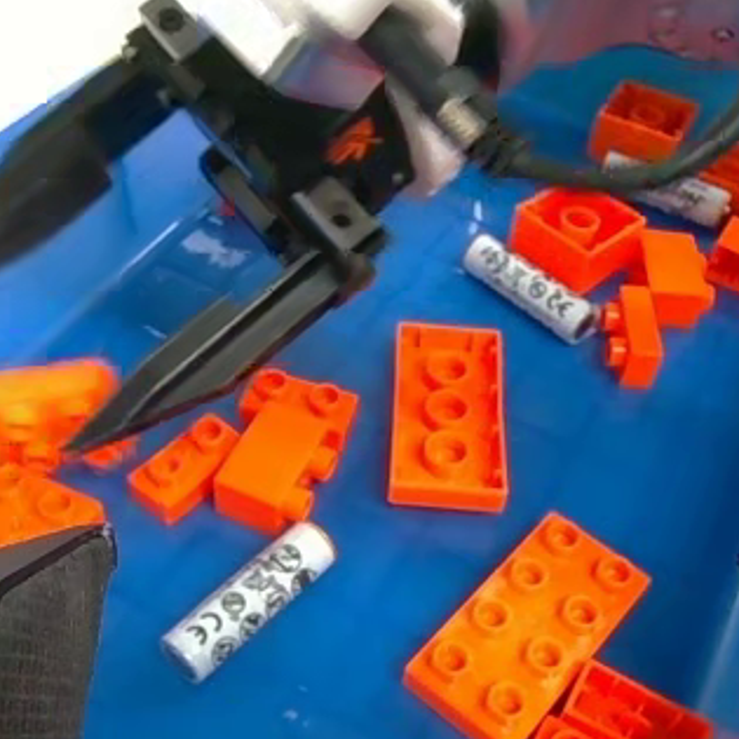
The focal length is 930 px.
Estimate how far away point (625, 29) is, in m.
0.219
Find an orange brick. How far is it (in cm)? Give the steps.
Location: (505, 655)
Opposite edges: (477, 590), (575, 670)
Apparent size = sqrt((575 - 477)^2 + (670 - 590)^2) = 127 px
Physical size: about 2.8 cm
Depth = focal length * physical size / apparent size = 930 * 2.8 / 127 = 20.5 cm
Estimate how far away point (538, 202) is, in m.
0.296
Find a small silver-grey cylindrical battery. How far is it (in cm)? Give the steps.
Location: (256, 594)
Opposite edges: (179, 663), (323, 531)
Apparent size = sqrt((323 - 179)^2 + (663 - 531)^2) = 195 px
Physical size: about 4.7 cm
Depth = focal length * physical size / apparent size = 930 * 4.7 / 195 = 22.4 cm
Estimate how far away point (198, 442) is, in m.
0.235
